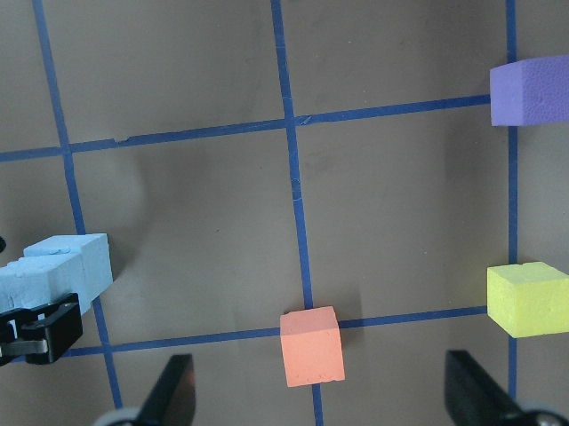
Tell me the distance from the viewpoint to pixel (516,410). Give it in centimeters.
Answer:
Its depth is about 11.1 cm.
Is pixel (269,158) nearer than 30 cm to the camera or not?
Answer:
No
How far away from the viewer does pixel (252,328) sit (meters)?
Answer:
It's 0.481 m away.
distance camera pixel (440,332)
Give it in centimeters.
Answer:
About 48.2 cm.
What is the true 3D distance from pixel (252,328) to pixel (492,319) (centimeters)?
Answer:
Approximately 27.9 cm.
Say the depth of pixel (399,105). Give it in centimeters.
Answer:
Pixel (399,105) sits about 43.2 cm away.
